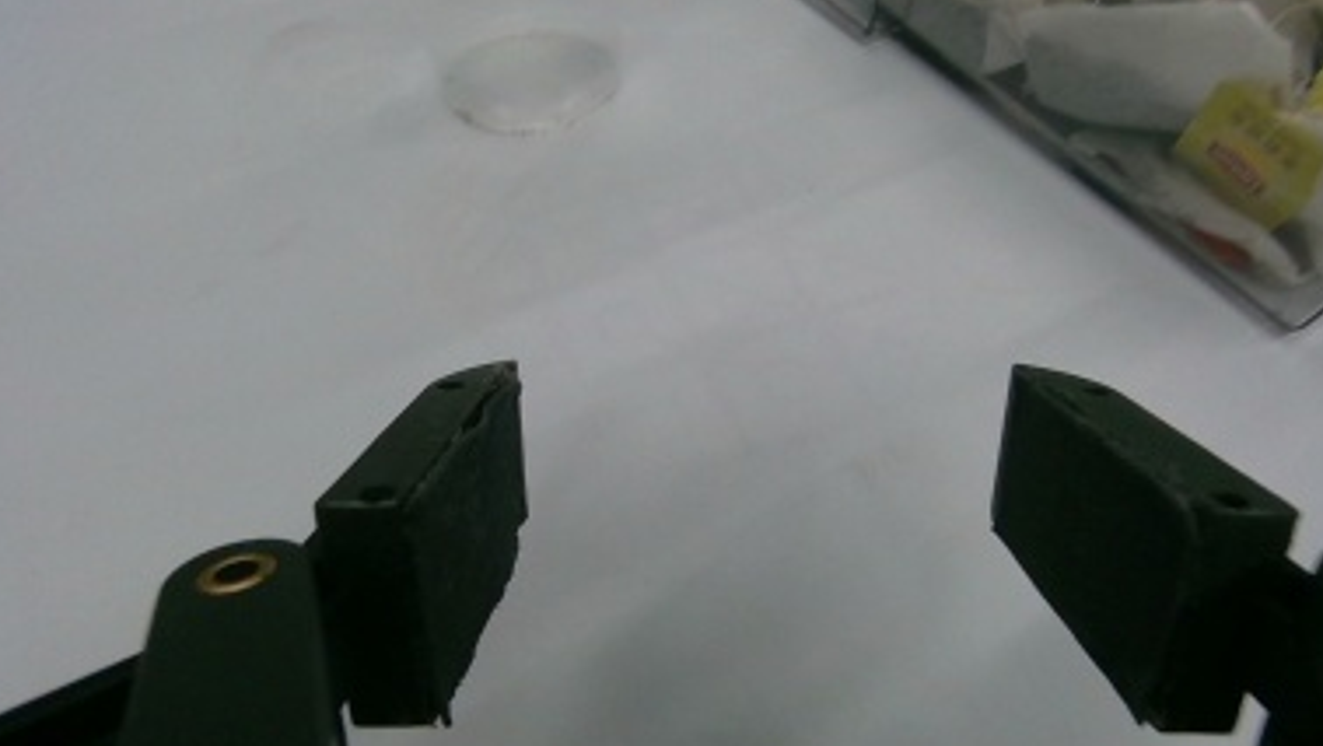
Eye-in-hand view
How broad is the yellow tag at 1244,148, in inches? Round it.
1 inch.
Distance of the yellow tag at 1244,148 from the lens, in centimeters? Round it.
16 centimeters.
